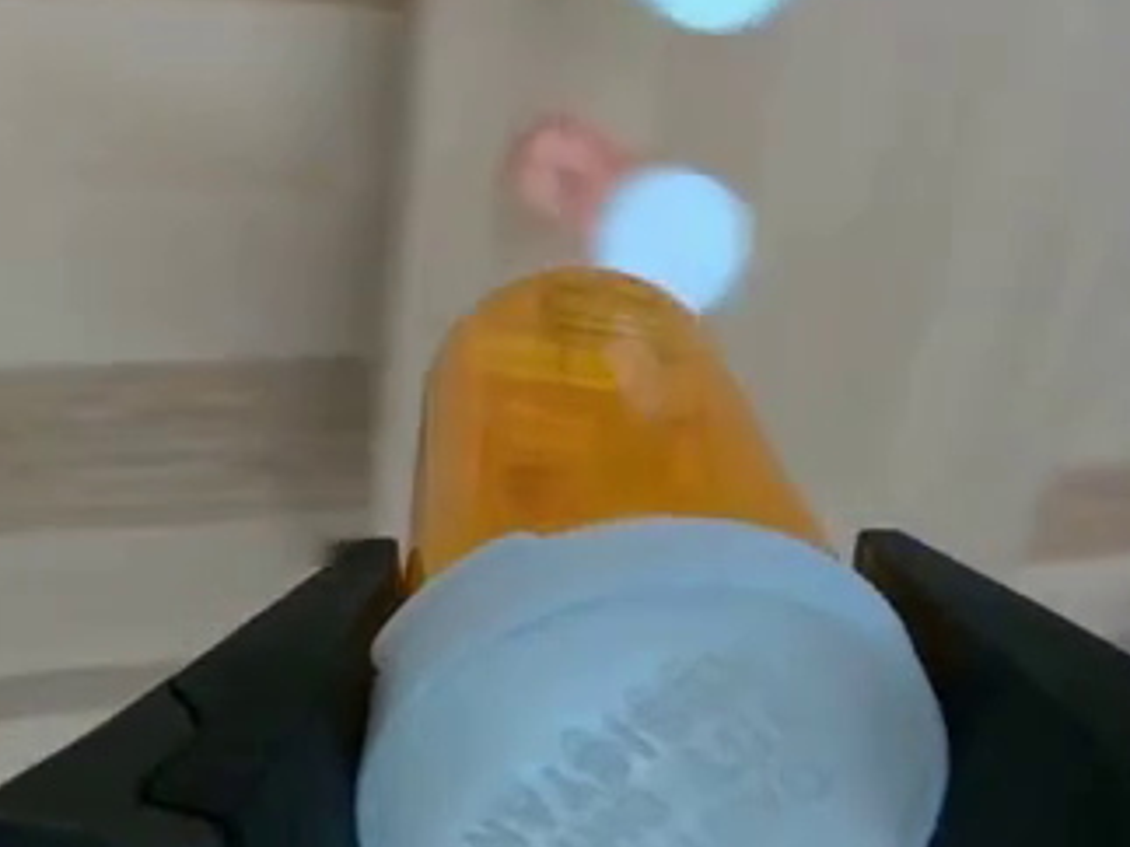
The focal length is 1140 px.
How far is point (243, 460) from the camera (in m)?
0.301
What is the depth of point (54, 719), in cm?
31.7
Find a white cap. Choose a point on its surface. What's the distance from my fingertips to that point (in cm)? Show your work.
Where the fingertips would meet: pixel (619, 593), depth ≈ 11.0 cm
White cap: pixel (655, 782), depth ≈ 8.1 cm
Ahead = object depth − fingertip depth = 8.1 − 11.0 = -2.9 cm
Right of the fingertips ≈ 0.0 cm
Down from the fingertips ≈ 0.9 cm
Total distance = √(ahead² + right² + down²) = √((-2.9)² + 0.0² + 0.9²) = 3.0 cm
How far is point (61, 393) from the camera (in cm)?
28.0
